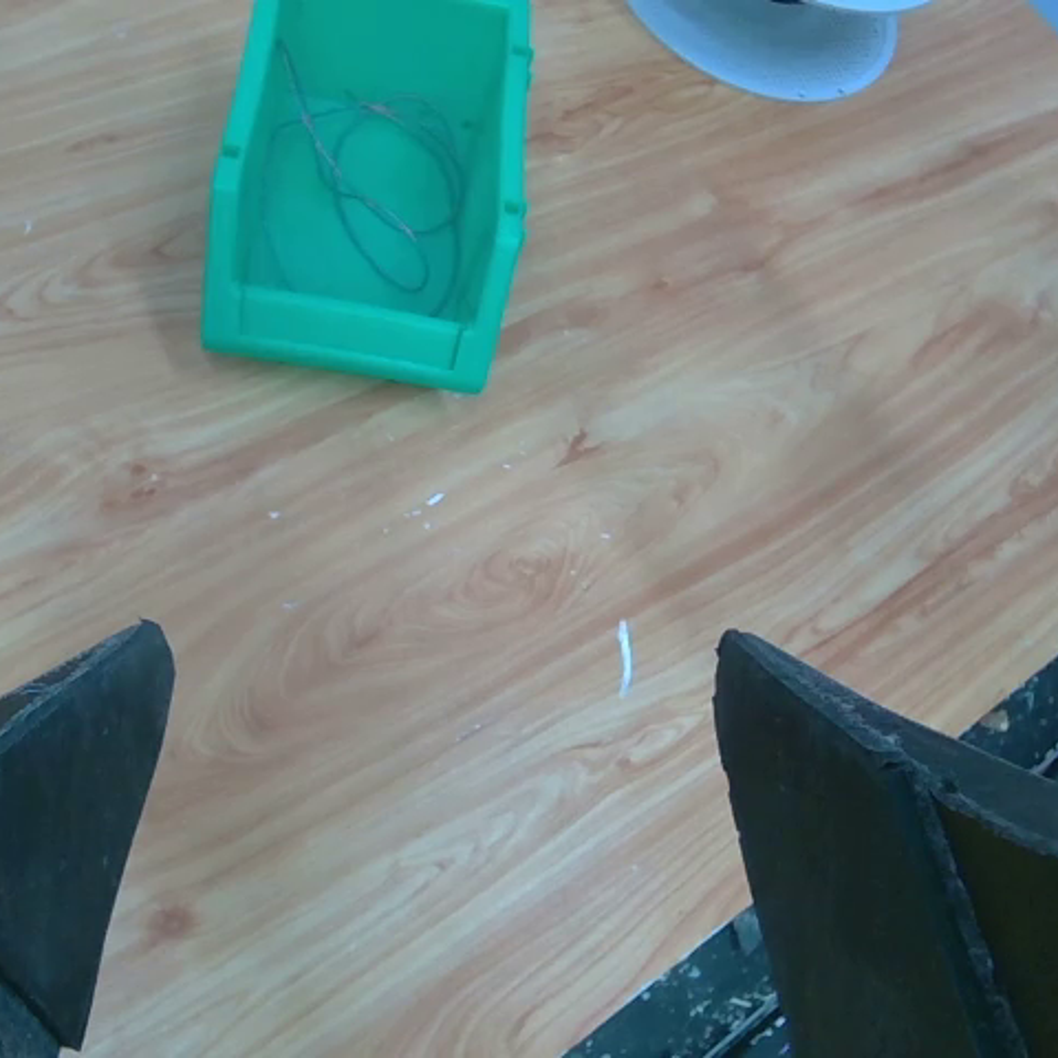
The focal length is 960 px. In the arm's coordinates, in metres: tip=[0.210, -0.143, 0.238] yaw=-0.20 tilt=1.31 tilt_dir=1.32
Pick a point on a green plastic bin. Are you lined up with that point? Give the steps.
Green plastic bin: at (344, 342)
Going straight down, the gripper lands at: (322, 825)
Offset right in the image ≈ -0.004 m
Offset up in the image ≈ 0.188 m
Image right, in the arm's axes = (cos(yaw), sin(yaw)) = (cos(-0.20), sin(-0.20)) = (0.980, -0.199)
Image up, in the arm's axes = (-sin(yaw), cos(yaw)) = (0.199, 0.980)
Move = offset right * image right + offset up * image up = -0.004 * (0.980, -0.199) + 0.188 * (0.199, 0.980) = (0.033, 0.185) m
Target = tip + move = (0.210, -0.143) + (0.033, 0.185) = (0.243, 0.042) m
Distance to move = sqrt(0.033^2 + 0.185^2) = 0.188 m
Lined up (within 0.02 m)? 0.188 >= 0.02, so no
